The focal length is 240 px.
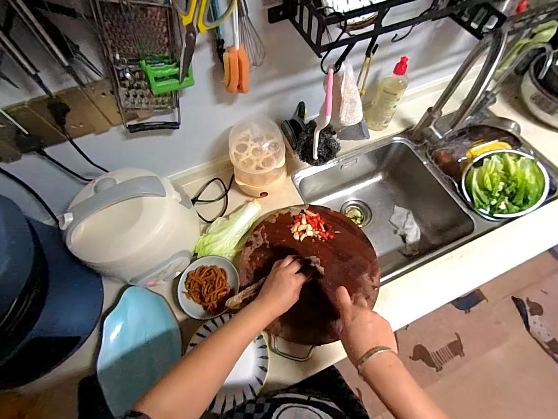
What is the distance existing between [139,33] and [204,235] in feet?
1.354

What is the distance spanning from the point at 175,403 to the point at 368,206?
78.7cm

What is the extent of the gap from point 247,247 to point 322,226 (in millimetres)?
189

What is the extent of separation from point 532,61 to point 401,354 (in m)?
1.299

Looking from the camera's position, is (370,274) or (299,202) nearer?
(370,274)

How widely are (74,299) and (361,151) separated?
0.829 m

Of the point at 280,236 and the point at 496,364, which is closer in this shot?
the point at 280,236

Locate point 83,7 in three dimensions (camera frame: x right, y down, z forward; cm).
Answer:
(-27.5, -28.4, 34.2)

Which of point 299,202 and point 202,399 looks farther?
point 299,202

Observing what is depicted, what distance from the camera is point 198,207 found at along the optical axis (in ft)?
2.212

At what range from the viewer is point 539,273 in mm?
1312

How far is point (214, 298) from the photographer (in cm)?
53.5

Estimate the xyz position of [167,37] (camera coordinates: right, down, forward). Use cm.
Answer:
(-19.0, -29.2, 41.3)

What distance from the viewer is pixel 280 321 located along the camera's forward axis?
20.52 inches

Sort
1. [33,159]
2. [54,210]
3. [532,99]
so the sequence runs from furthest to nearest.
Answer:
[532,99] → [54,210] → [33,159]

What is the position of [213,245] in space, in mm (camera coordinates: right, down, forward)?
(-160, 87, 591)

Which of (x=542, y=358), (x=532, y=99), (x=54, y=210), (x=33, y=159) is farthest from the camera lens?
(x=542, y=358)

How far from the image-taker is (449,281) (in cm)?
59.4

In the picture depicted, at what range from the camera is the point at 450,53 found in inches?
30.06

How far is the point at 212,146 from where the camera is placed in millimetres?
686

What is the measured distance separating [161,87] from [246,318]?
0.432 metres

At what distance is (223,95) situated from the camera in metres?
0.557

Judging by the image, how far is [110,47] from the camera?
1.269 feet
